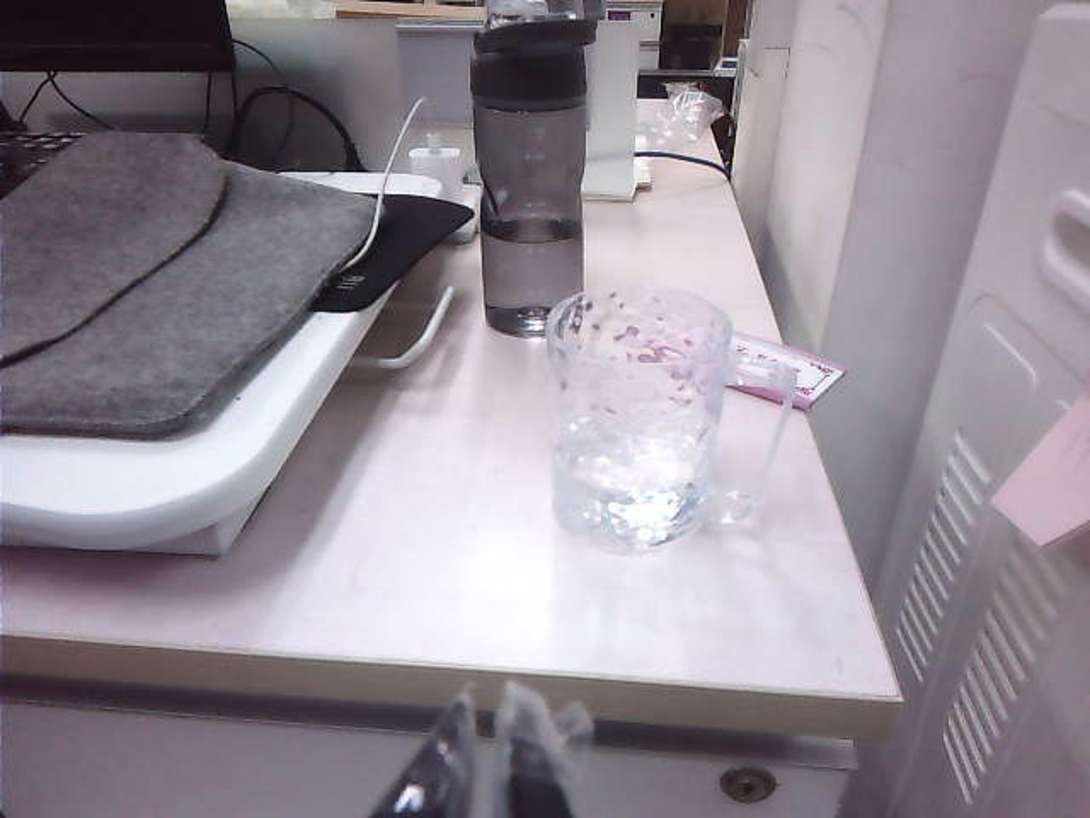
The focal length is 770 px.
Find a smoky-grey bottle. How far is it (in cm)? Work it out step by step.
Position in the image: (530, 190)
Edge pixels: (481, 173), (583, 178)
Size in the image = √((583 - 481)² + (178 - 173)²) = 102 px
True size ≈ 6.5 cm
Distance from the camera = focal length · true size / size in the image = 770 · 6.5 / 102 = 49.1 cm
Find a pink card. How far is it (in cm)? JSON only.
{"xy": [818, 375], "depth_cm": 47.0}
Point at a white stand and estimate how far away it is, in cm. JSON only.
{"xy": [164, 488], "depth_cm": 29.2}
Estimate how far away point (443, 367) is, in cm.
49.0
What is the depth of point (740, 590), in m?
0.324
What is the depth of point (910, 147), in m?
0.467
